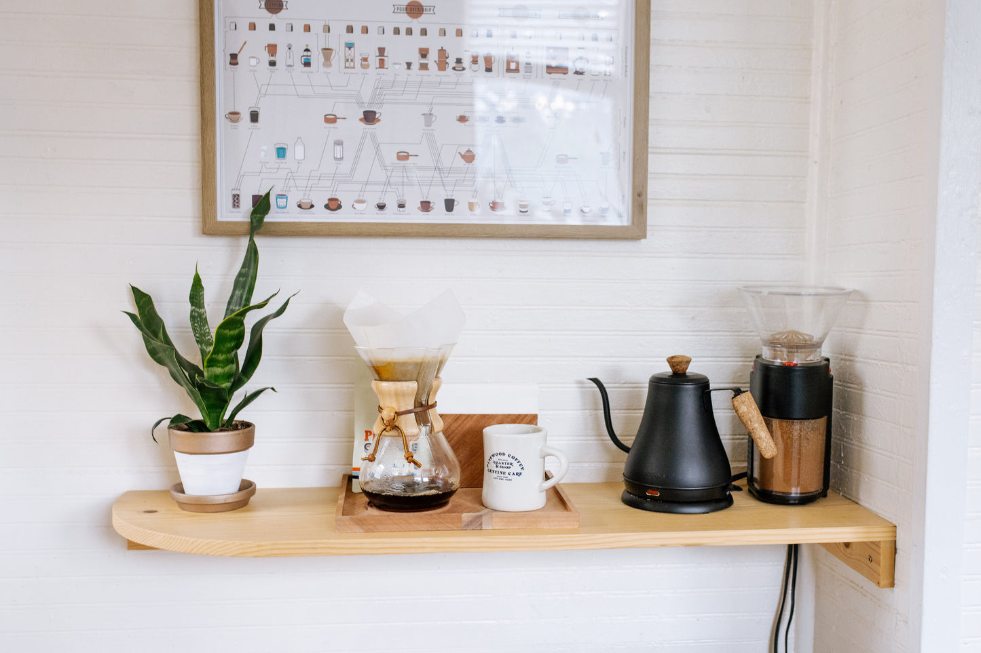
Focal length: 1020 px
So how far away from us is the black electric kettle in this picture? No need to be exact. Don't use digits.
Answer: One hundred twenty-six centimetres
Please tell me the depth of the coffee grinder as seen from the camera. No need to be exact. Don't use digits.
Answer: One hundred twenty-five centimetres
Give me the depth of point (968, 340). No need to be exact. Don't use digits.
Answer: One hundred fifteen centimetres
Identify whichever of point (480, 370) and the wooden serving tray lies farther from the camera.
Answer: Point (480, 370)
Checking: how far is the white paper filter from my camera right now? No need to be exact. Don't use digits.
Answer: One hundred twenty-five centimetres
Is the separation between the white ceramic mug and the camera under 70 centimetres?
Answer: Nope
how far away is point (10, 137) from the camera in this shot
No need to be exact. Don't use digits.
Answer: One hundred thirty centimetres
